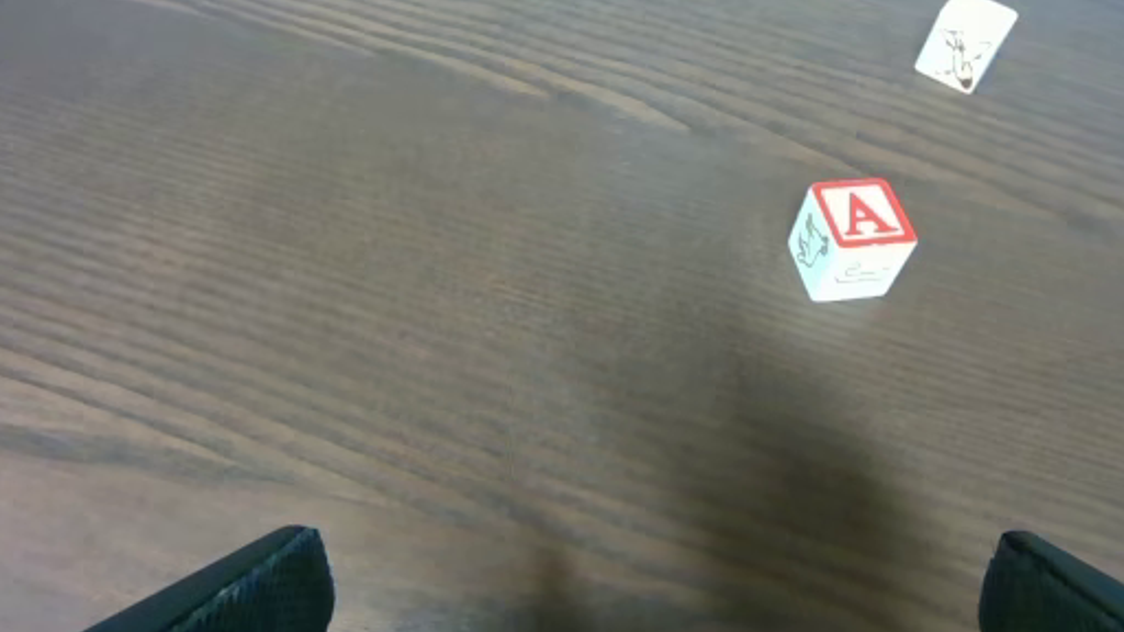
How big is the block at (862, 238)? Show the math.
Real size ≈ 4.3 cm
Edges: (789, 244), (913, 234)
Size in pixels = √((913 − 789)² + (244 − 234)²) = 124 px
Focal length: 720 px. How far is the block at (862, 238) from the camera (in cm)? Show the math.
Distance = focal length × real size / size in pixels = 720 × 4.3 / 124 = 25.0 cm
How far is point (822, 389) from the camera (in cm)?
23.3
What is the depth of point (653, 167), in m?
0.281
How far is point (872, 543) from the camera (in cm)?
20.6
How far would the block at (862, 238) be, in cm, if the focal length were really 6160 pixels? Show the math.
Distance = focal length × real size / size in pixels = 6160 × 4.3 / 124 = 213.6 cm
